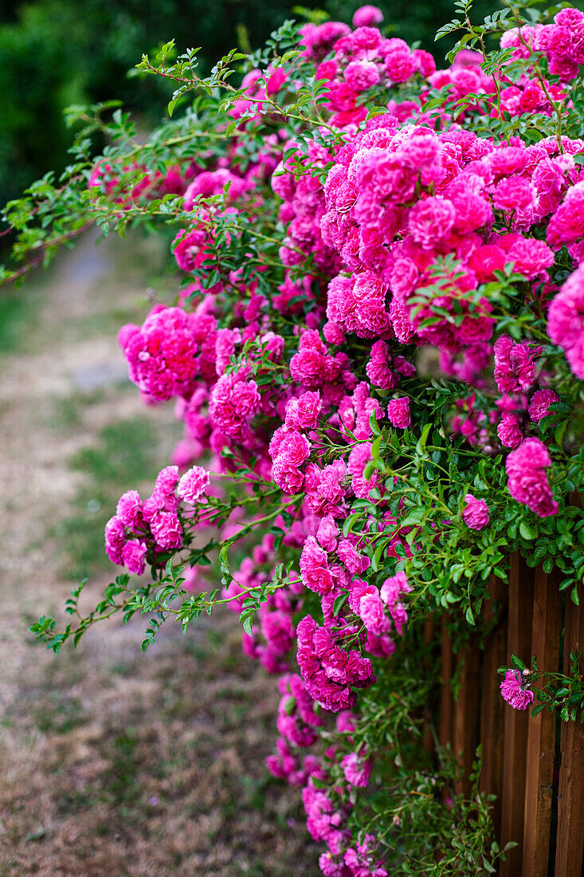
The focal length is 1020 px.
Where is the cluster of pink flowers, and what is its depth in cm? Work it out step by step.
Position in the image: (153, 518)
Opposite edges: (112, 562), (201, 466)
Size in the image = √((201 − 112)² + (562 − 466)²) = 131 px
Actual size ≈ 17.0 cm
Distance from the camera = focal length × actual size / size in the image = 1020 × 17.0 / 131 = 132.4 cm
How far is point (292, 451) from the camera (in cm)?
120.1
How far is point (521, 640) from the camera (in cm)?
129.4
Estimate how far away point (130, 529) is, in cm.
133.1
